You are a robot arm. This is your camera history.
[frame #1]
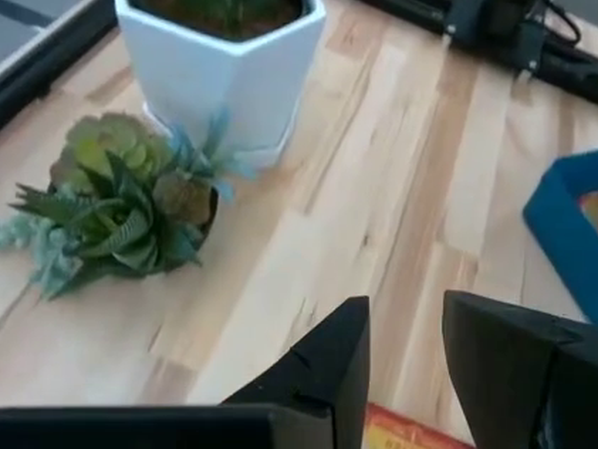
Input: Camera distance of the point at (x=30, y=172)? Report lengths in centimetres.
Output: 38.5 centimeters.
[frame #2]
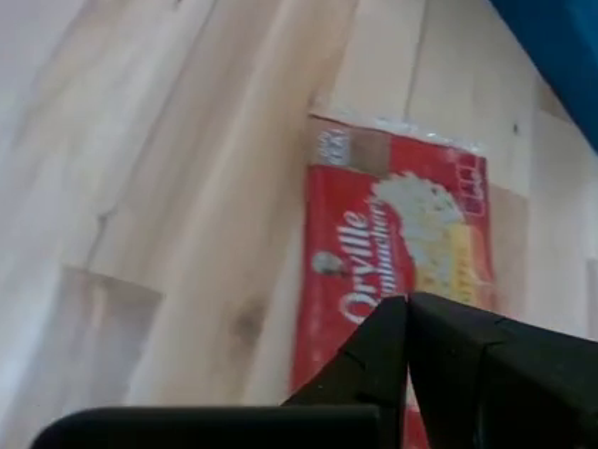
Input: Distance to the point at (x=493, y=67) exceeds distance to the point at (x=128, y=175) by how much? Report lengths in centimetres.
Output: 9.4 centimeters.
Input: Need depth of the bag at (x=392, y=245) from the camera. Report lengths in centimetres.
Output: 22.3 centimeters.
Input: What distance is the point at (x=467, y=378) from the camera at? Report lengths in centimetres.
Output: 6.3 centimeters.
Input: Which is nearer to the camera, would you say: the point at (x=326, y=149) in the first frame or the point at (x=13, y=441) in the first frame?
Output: The point at (x=13, y=441) in the first frame.
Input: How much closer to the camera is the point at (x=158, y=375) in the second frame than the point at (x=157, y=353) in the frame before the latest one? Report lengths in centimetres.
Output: 14.1 centimeters.
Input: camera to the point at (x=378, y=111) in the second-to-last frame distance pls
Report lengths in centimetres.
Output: 49.1 centimeters.
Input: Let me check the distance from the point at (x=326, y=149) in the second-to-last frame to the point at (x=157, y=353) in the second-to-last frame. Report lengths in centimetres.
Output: 23.7 centimeters.
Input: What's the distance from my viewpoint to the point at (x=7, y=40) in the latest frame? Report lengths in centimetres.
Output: 22.9 centimeters.
